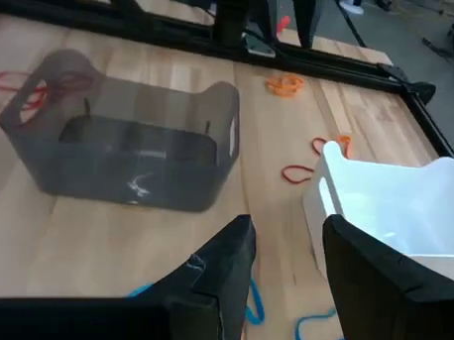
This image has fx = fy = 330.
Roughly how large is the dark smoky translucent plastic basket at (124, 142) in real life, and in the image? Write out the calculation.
Real size ≈ 19.4 cm
Opposite edges: (3, 110), (236, 159)
Apparent size = √((236 − 3)² + (159 − 110)²) = 238 px
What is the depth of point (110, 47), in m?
0.49
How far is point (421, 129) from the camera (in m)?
0.59
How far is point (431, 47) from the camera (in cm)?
374.6
